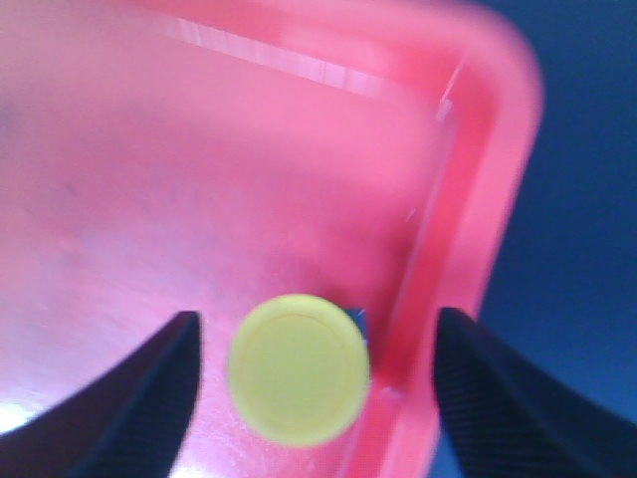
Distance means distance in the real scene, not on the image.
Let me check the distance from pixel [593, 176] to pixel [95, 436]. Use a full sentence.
Between pixel [593, 176] and pixel [95, 436], the distance is 21.6 cm.

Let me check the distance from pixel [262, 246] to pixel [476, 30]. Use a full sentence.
Between pixel [262, 246] and pixel [476, 30], the distance is 12.8 cm.

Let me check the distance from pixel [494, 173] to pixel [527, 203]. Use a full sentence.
Between pixel [494, 173] and pixel [527, 203], the distance is 3.7 cm.

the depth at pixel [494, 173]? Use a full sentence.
Pixel [494, 173] is at a depth of 18.9 cm.

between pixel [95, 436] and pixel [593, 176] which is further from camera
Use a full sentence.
Checking pixel [95, 436] against pixel [593, 176], the farther from the camera turns out to be pixel [593, 176].

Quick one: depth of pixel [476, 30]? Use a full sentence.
The camera is separated from pixel [476, 30] by 20.3 cm.

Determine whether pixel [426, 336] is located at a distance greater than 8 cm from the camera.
yes

